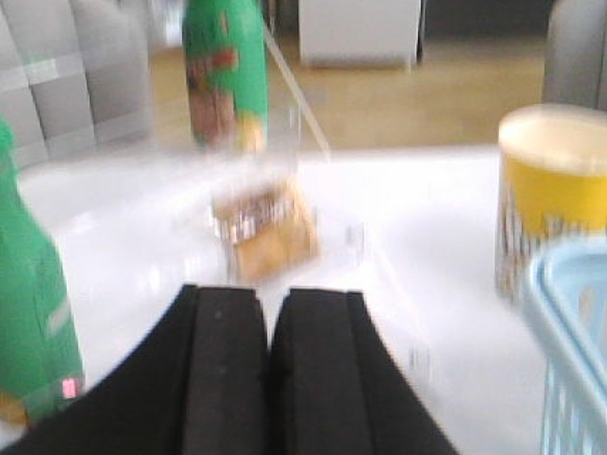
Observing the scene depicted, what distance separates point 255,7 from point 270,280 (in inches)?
8.38

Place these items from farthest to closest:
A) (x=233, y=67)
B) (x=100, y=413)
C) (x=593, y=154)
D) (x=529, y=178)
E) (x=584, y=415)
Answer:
(x=593, y=154), (x=529, y=178), (x=233, y=67), (x=584, y=415), (x=100, y=413)

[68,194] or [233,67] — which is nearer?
[233,67]

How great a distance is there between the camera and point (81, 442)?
0.074 m

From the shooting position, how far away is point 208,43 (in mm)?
510

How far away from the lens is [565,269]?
1.522 feet

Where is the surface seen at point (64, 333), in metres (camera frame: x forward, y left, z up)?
(0.434, 0.148, -0.066)

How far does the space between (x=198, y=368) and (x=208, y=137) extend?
481 millimetres

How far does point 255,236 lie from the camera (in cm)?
53.8

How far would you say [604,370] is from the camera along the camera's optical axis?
374mm

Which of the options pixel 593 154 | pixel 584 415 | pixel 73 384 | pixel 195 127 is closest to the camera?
pixel 584 415

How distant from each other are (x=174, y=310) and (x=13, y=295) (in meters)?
0.325

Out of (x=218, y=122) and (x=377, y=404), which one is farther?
(x=218, y=122)

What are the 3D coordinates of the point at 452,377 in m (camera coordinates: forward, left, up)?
(0.631, -0.130, -0.131)

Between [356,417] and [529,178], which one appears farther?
[529,178]

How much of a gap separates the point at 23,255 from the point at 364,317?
0.334 m

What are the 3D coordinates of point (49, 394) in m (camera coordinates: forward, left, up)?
(0.436, 0.158, -0.103)

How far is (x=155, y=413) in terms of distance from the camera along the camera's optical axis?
0.080m

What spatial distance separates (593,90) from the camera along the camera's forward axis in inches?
67.60

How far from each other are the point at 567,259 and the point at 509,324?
0.235 metres

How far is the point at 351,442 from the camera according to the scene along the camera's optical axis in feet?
0.261

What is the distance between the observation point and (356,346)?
0.098 m

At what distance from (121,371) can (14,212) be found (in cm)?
33.2
